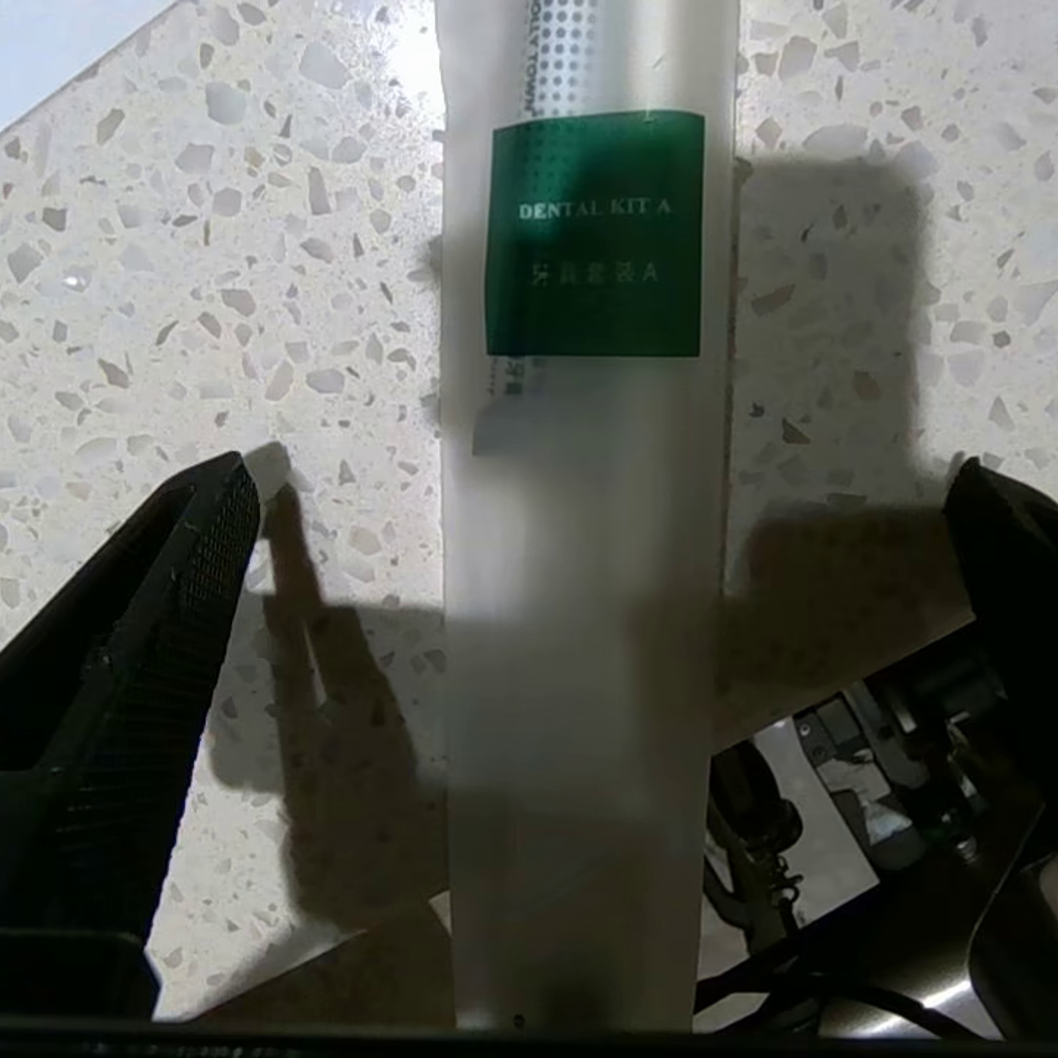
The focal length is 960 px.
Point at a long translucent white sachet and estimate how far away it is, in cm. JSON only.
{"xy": [592, 237], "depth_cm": 11.3}
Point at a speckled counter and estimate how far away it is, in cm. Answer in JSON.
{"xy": [27, 368], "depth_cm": 13.8}
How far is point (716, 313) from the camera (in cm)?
11.9
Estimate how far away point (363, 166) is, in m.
0.129
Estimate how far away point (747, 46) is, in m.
0.122
